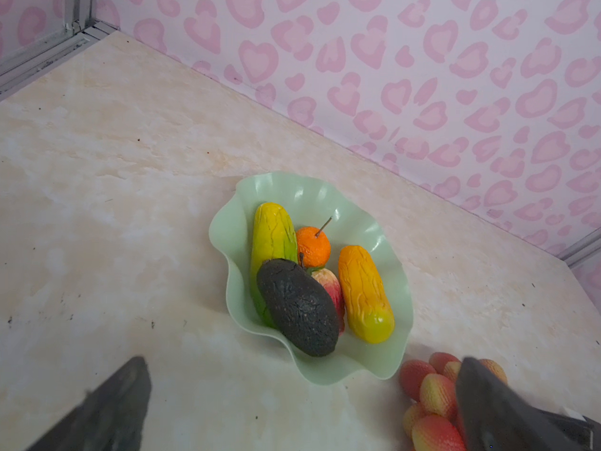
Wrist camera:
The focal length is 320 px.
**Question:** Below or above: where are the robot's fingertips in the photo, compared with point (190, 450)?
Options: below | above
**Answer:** above

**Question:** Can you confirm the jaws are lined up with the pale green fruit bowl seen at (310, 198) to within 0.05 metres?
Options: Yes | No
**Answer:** No

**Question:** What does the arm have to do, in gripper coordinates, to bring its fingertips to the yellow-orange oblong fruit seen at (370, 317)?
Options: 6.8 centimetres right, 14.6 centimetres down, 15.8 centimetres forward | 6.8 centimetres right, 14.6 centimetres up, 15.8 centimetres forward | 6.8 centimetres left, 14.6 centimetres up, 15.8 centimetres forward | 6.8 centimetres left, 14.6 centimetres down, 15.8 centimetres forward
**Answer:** 6.8 centimetres right, 14.6 centimetres down, 15.8 centimetres forward

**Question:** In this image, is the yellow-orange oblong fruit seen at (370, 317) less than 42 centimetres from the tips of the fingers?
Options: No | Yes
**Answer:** Yes

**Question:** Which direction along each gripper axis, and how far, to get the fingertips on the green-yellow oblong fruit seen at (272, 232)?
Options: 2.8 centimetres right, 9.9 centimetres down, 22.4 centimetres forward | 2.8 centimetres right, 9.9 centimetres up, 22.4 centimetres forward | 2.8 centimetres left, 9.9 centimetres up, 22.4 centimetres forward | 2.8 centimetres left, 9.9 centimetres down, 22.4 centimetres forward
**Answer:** 2.8 centimetres left, 9.9 centimetres down, 22.4 centimetres forward

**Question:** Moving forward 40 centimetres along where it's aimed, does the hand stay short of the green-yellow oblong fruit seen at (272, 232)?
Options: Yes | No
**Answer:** No

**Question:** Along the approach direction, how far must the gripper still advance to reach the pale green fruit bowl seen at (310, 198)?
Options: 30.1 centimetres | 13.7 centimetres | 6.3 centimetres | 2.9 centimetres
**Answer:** 30.1 centimetres

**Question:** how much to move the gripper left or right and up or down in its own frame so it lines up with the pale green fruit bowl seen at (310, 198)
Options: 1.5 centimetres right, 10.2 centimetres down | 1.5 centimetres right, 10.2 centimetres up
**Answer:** 1.5 centimetres right, 10.2 centimetres down

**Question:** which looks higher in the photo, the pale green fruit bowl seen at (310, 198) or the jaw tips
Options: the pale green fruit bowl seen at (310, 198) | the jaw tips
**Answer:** the pale green fruit bowl seen at (310, 198)

